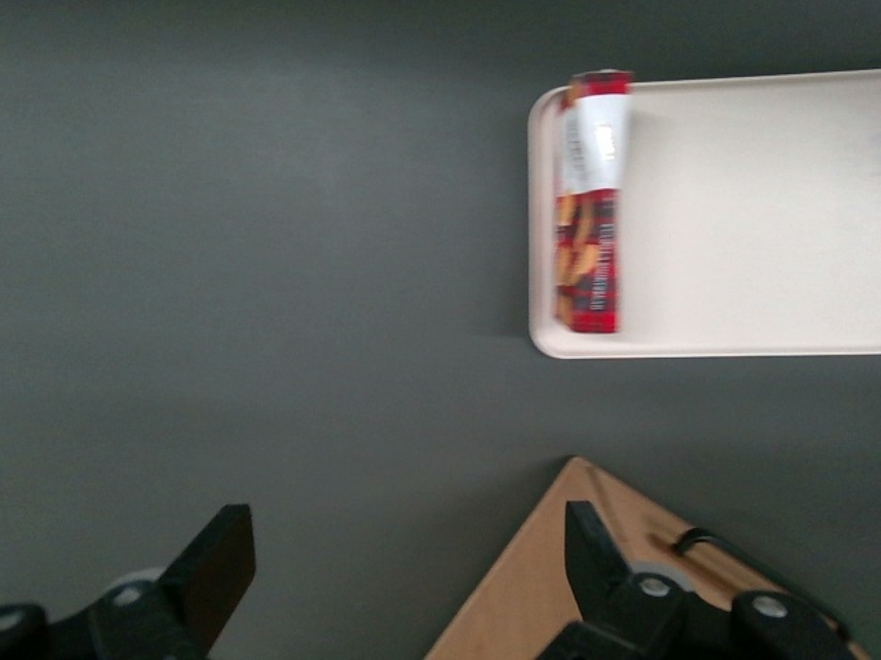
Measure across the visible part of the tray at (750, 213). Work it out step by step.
True span ≈ 26.5 cm
Edge pixels: (703, 81), (707, 355)
Span in pixels = sqrt((707 - 703)^2 + (355 - 81)^2) = 274 px
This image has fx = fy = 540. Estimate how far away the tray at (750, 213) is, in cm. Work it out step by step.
Depth = focal length * true span / span in pixels = 540 * 26.5 / 274 = 52.2 cm
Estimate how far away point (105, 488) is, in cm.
64.2
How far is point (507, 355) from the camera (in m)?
0.566
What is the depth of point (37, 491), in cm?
65.1
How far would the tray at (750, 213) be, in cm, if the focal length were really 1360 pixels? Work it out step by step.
Depth = focal length * true span / span in pixels = 1360 * 26.5 / 274 = 131.5 cm
